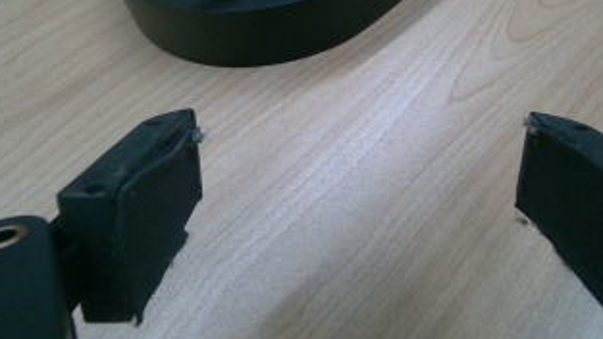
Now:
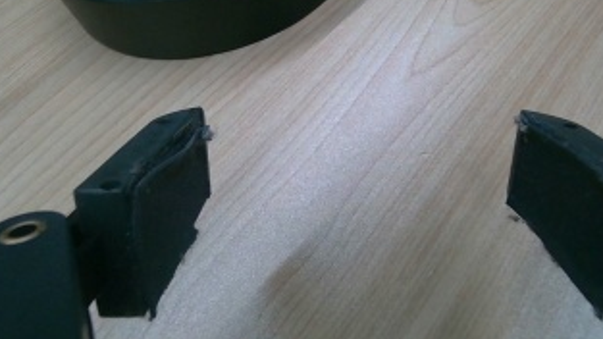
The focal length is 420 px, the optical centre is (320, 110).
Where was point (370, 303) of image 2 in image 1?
[407, 308]
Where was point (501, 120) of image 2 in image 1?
hidden
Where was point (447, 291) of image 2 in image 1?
[480, 304]
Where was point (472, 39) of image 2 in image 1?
[509, 73]
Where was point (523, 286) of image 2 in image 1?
[551, 305]
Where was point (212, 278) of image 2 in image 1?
[258, 272]
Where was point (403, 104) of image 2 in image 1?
[442, 128]
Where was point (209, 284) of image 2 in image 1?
[254, 277]
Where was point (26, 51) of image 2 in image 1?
[85, 46]
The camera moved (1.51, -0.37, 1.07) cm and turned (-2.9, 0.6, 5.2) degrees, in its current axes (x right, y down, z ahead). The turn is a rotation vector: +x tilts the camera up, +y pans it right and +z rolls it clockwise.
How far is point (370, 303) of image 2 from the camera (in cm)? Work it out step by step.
Same point in image 1: (407, 308)
Lens distortion: small
With the camera's turn undone = (407, 308) rotated by (2.9, -0.6, -5.2) degrees = (417, 274)
Parallax in x = 417 - 370 = 47 px
Pixels from centre = 417 - 320 = 97 px
Depth = (focal length · move right - pixels from centre · move ahead) / parallax = (420 · 1.51 - 97 · 1.07) / 47 = (634.2 - 103.79) / 47 = 530.41 / 47 = 11.3 cm
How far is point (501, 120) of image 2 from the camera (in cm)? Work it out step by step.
Same point in image 1: hidden, so can't triangulate
Depth by eye ≈ 14.0 cm
